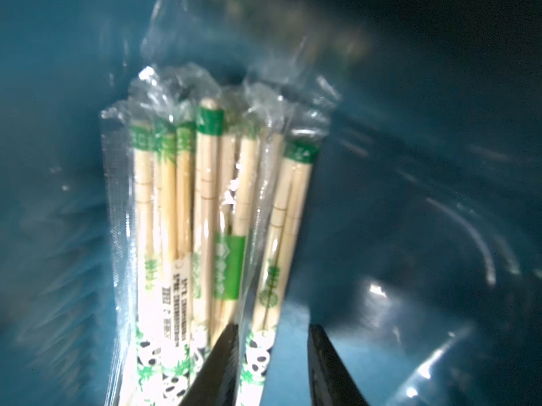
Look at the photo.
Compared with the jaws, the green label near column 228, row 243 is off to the left.
